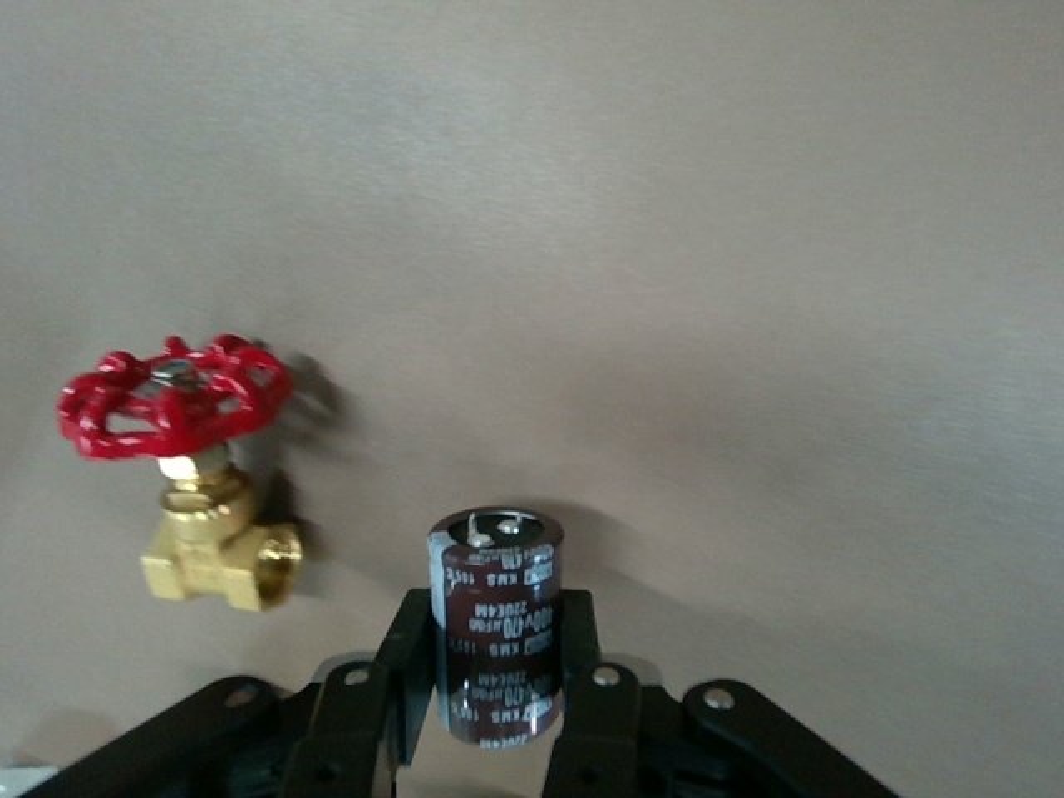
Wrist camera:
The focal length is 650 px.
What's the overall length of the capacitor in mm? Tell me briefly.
Looks like 54 mm.
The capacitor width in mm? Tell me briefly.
27 mm wide.
